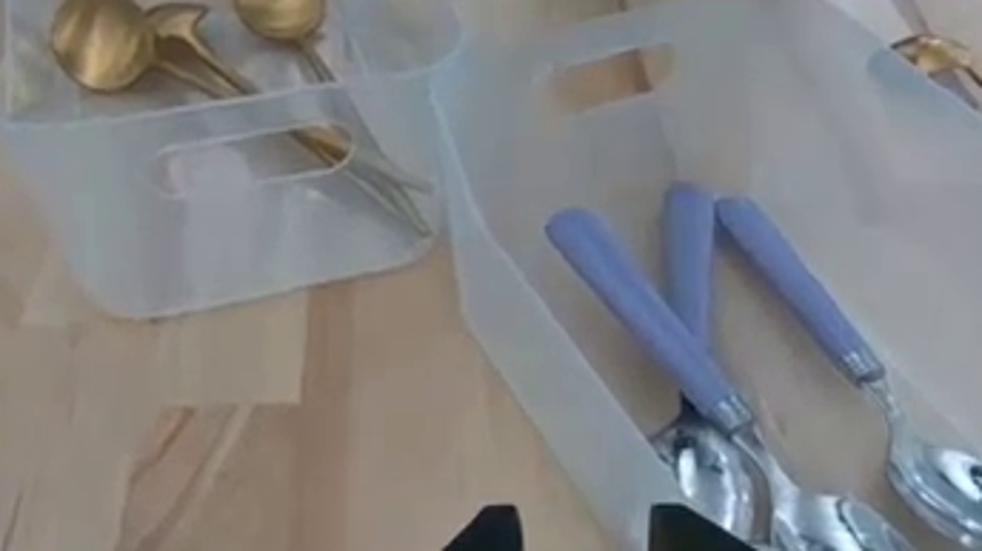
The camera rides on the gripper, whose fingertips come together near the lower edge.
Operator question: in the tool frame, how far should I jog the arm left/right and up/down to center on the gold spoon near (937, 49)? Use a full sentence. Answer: To center the gold spoon near (937, 49) on the tool axis, the gripper moves 19.5 centimetres to the right and 4.9 centimetres up.
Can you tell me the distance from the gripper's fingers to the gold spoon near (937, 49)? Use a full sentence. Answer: Right now, the gold spoon near (937, 49) is 43.1 centimetres from the gripper tips.
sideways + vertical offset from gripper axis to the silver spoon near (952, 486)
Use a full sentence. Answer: The sideways and vertical offset from the gripper's axis to the silver spoon near (952, 486) is 11.6 centimetres to the right and 6.7 centimetres down.
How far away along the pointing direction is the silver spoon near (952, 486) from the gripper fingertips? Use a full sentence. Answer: Projected onto the approach axis, the distance from the fingertips to the silver spoon near (952, 486) comes to 14.3 centimetres.
